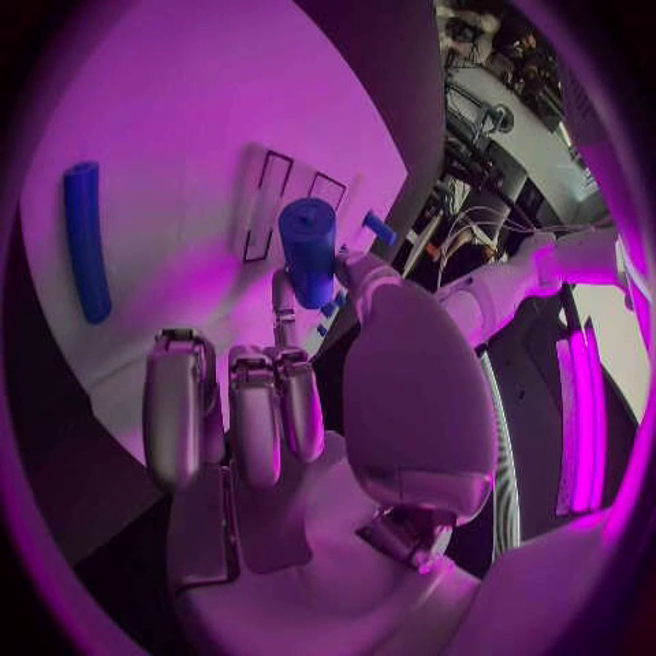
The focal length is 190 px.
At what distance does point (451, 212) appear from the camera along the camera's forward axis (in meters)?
1.041

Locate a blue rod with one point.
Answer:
[86, 239]

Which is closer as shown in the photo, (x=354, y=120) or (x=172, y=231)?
(x=172, y=231)

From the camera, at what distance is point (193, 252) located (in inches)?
3.24

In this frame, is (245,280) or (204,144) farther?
(245,280)

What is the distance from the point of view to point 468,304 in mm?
273

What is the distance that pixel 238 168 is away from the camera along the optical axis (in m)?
0.076

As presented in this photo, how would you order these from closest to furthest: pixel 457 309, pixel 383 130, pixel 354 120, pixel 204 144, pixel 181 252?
pixel 204 144, pixel 181 252, pixel 354 120, pixel 383 130, pixel 457 309

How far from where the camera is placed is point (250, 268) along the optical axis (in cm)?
12.7

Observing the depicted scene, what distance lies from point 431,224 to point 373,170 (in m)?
1.452

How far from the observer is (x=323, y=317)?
0.328m

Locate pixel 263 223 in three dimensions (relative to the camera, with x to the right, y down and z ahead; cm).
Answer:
(-4.0, -5.4, 11.0)

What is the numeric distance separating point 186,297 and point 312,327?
23.2cm

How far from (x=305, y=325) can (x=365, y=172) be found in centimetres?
18.9

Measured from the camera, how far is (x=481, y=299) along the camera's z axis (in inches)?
10.61

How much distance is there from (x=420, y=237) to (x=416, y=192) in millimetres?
1201

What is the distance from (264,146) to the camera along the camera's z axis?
78 mm

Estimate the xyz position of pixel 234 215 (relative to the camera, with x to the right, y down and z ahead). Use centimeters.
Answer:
(-5.2, -5.1, 9.1)
